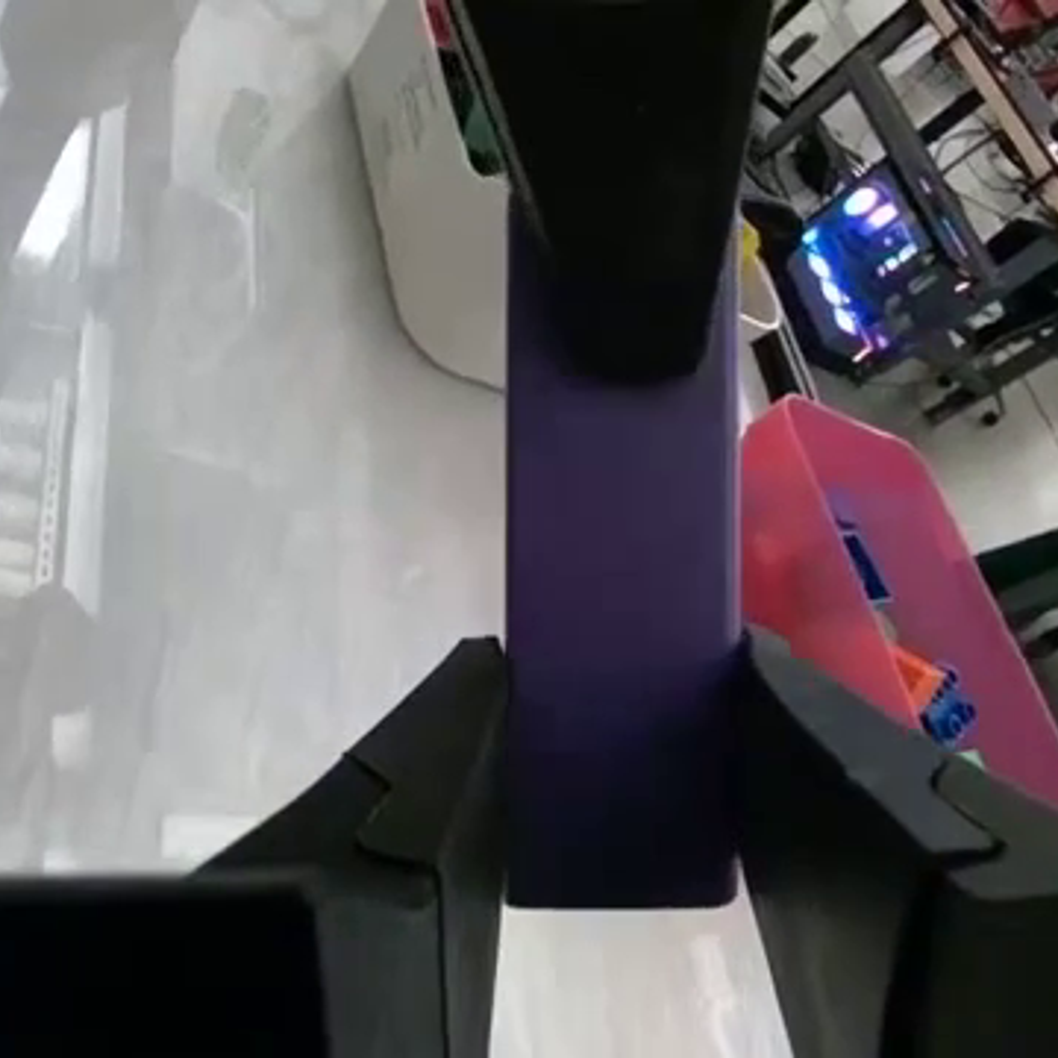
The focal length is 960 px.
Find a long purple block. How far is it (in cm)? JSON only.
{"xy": [621, 451], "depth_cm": 9.9}
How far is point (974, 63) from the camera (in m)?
3.145
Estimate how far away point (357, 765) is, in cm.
7.4
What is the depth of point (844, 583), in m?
0.349
